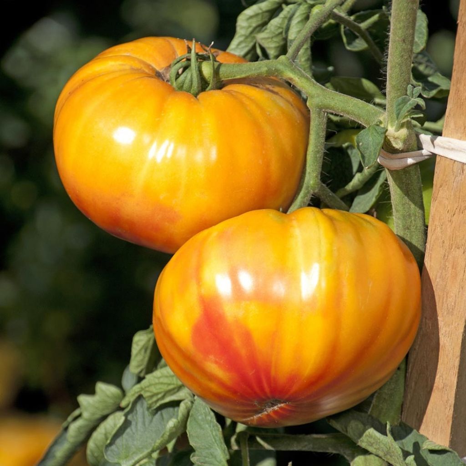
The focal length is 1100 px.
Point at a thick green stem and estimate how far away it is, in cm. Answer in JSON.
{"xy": [302, 83], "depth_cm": 43.8}
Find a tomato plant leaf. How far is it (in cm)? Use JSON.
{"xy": [158, 388], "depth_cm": 47.8}
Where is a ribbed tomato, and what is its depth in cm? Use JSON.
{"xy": [287, 313], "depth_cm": 39.8}
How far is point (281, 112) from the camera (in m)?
0.445
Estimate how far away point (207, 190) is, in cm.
42.8
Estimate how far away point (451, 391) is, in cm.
43.3
